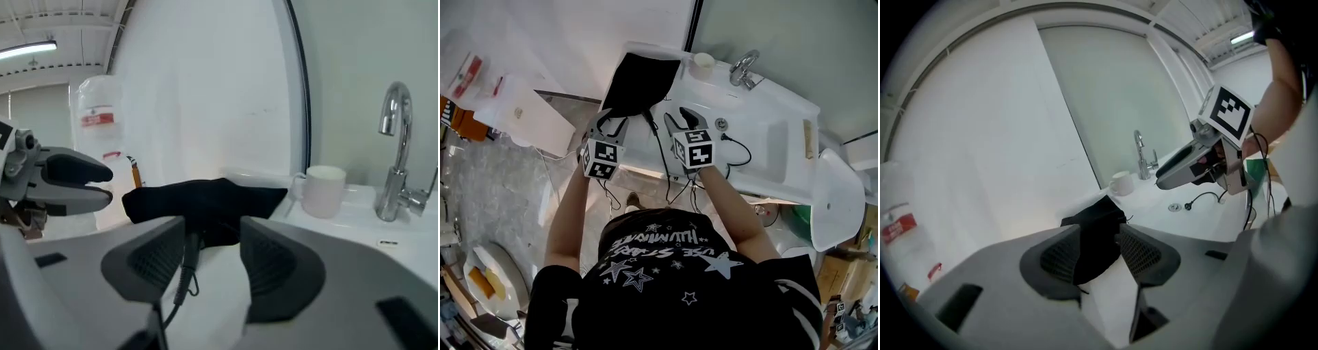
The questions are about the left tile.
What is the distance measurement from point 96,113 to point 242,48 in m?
0.77

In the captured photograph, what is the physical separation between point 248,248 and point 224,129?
0.45 m

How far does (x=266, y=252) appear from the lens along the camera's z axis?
3.49 inches

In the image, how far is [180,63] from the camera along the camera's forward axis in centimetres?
56.2

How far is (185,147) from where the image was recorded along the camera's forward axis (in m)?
0.71

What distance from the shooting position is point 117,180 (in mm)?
703

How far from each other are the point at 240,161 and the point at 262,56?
1.134 ft

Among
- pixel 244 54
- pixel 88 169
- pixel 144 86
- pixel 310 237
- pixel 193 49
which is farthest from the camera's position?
pixel 144 86

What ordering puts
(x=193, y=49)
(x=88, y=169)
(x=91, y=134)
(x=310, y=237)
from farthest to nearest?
1. (x=91, y=134)
2. (x=193, y=49)
3. (x=88, y=169)
4. (x=310, y=237)

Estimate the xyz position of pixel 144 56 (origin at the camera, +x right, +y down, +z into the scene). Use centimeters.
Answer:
(-62.4, -97.7, 83.4)

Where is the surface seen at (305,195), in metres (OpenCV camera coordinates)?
(0.192, 0.053, 0.303)

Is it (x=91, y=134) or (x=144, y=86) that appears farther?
(x=144, y=86)

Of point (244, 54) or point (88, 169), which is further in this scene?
point (244, 54)

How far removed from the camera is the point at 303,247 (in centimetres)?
6.8

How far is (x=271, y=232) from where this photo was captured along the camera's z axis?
0.09 metres

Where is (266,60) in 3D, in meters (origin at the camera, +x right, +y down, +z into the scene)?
(0.141, -0.316, 0.314)

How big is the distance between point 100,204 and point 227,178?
420 millimetres

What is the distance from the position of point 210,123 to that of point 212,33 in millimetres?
374

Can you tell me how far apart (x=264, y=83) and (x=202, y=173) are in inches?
18.28

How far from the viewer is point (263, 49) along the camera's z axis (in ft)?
0.99

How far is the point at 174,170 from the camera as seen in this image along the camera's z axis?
87.8 cm

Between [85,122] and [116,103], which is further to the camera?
[116,103]

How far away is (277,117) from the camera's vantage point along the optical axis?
358mm
